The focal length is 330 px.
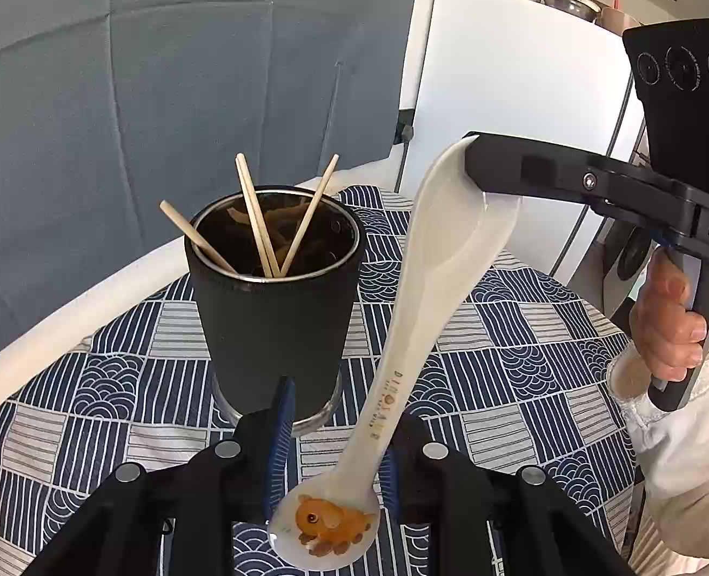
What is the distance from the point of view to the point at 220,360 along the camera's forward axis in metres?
0.204

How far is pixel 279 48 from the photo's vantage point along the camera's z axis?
0.357m

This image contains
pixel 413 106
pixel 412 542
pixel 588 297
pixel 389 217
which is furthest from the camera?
pixel 588 297

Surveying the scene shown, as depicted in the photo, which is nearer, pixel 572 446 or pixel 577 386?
pixel 572 446

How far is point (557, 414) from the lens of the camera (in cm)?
29.9

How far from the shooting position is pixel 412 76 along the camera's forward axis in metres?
0.654

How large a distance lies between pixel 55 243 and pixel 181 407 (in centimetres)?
23.1

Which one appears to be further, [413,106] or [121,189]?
[413,106]

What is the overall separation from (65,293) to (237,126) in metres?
0.306

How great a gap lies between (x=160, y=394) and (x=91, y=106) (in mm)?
292

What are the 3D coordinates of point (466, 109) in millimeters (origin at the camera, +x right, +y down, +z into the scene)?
(263, -409, 656)

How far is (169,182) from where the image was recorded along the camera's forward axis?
34.6 centimetres

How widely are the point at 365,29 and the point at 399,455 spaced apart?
0.624 meters

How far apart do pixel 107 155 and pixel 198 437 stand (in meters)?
0.297

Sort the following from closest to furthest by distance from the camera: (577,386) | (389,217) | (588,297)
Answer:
(577,386) < (389,217) < (588,297)

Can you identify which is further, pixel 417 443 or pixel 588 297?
pixel 588 297

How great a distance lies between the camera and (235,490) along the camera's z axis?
0.064m

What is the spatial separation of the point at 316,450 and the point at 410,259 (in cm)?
21.1

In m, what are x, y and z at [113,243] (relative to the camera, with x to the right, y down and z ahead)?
(-0.285, -0.057, 0.317)

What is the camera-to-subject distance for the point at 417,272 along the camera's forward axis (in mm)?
93

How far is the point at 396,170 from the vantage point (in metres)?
0.819

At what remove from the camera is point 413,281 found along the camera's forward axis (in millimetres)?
93

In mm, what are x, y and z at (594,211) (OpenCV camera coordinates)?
(81, -26, 88)
